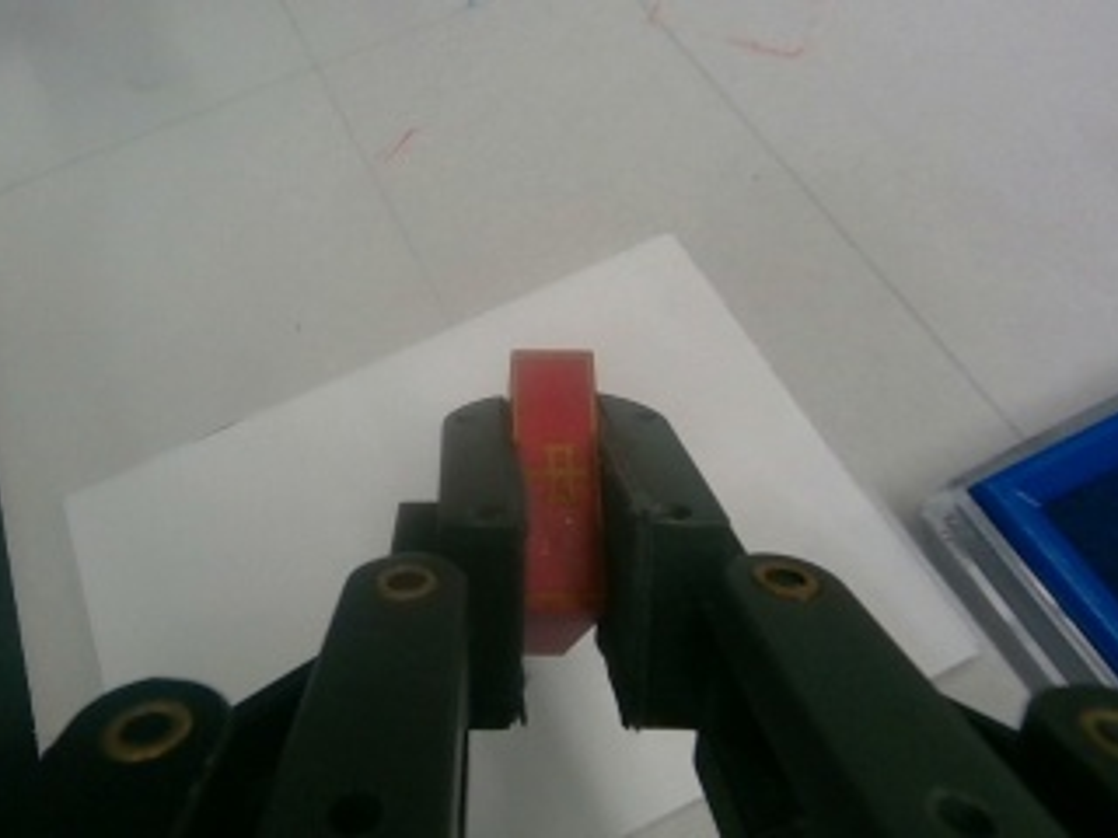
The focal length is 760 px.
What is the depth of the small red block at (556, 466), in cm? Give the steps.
Real size ≈ 4.0 cm
Opposite edges: (552, 349), (564, 649)
Size in the image = √((564 − 552)² + (649 − 349)²) = 300 px
Depth = focal length × real size / size in the image = 760 × 4.0 / 300 = 10.1 cm
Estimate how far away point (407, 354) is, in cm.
17.1
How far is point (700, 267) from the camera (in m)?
0.17
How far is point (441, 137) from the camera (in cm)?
19.9
